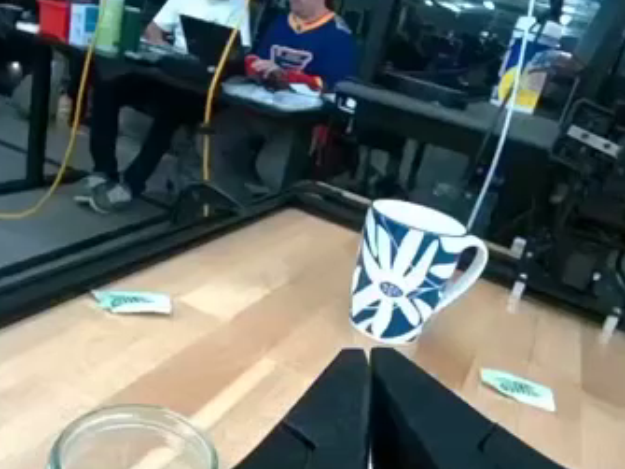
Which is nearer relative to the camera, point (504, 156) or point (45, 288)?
point (45, 288)

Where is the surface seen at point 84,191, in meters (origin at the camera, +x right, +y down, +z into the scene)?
(-1.245, -0.231, 3.269)

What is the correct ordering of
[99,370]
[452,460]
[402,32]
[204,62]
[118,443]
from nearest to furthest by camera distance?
1. [452,460]
2. [118,443]
3. [99,370]
4. [402,32]
5. [204,62]

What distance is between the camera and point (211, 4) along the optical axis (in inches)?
102.51

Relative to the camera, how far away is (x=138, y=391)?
362mm

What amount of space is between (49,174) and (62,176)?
0.418ft

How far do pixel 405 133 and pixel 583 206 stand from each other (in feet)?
1.825

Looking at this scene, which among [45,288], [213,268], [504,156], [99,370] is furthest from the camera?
[504,156]

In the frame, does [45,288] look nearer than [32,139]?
Yes

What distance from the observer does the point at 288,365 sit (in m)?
0.441

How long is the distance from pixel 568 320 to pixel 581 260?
0.077m

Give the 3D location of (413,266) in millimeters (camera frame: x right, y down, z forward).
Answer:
(79, 26, 478)

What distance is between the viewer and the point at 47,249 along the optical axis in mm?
2555

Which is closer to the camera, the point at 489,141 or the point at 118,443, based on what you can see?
the point at 118,443

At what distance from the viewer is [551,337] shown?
627 mm

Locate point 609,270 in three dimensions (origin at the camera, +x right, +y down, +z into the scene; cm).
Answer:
(34.6, 4.2, 71.3)

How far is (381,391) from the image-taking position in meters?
0.085

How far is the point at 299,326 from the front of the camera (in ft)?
1.657

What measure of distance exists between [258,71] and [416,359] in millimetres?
1991

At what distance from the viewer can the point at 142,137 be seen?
317.5 cm

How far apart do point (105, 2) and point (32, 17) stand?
434 mm

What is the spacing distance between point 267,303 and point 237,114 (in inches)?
69.27

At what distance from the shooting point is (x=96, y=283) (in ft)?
1.558
